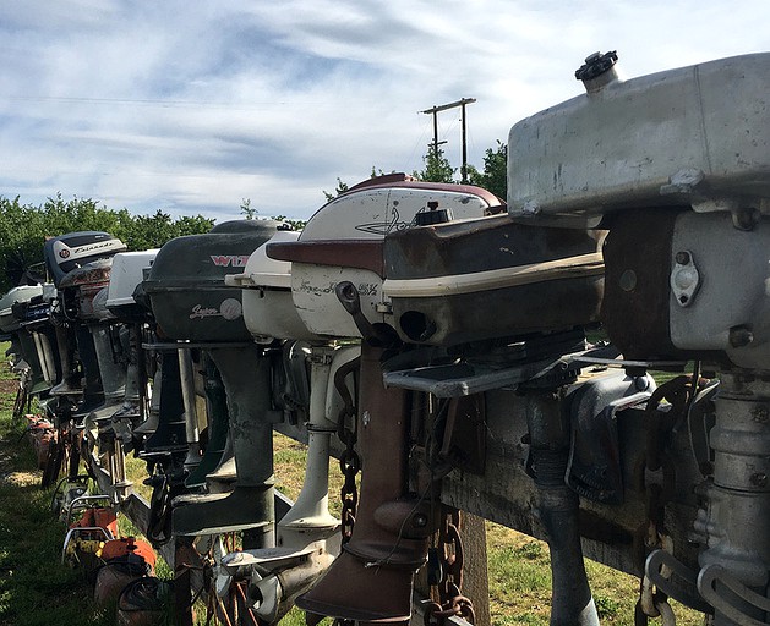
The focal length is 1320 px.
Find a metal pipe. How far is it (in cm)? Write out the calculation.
Location: (189, 407)
Edges: (184, 349), (194, 467)
Span in the image = √((194 - 184)² + (467 - 349)²) = 118 px
Actual span ≈ 33.4 cm
Distance from the camera = focal length · actual span / span in the image = 1320 · 33.4 / 118 = 373.6 cm
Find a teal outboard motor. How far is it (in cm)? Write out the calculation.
Location: (234, 362)
Edges: (202, 235), (249, 541)
Span in the image = √((249 - 202)² + (541 - 235)²) = 310 px
Actual span ≈ 76.0 cm
Distance from the camera = focal length · actual span / span in the image = 1320 · 76.0 / 310 = 323.6 cm
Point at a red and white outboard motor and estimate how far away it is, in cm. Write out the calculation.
Location: (383, 411)
Edges: (369, 184), (372, 620)
Span in the image = √((372 - 369)² + (620 - 184)²) = 436 px
Actual span ≈ 80.5 cm
Distance from the camera = focal length · actual span / span in the image = 1320 · 80.5 / 436 = 243.7 cm
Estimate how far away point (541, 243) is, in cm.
207.1
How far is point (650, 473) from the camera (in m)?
2.015
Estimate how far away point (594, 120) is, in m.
1.842
